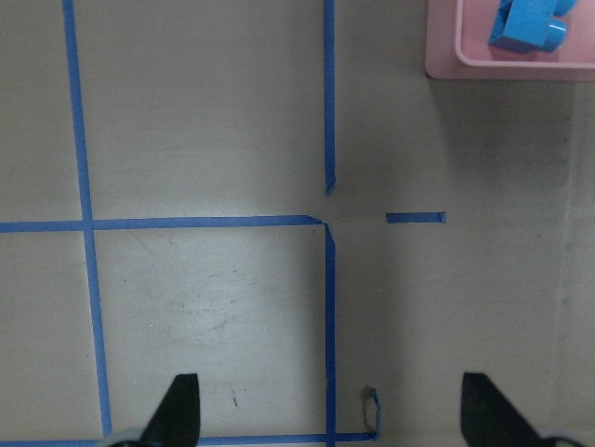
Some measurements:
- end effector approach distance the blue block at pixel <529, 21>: 24.3 cm
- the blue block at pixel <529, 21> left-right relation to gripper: right
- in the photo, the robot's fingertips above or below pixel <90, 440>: above
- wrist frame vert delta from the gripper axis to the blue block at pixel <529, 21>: 21.0 cm up
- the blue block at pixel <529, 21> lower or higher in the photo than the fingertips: higher
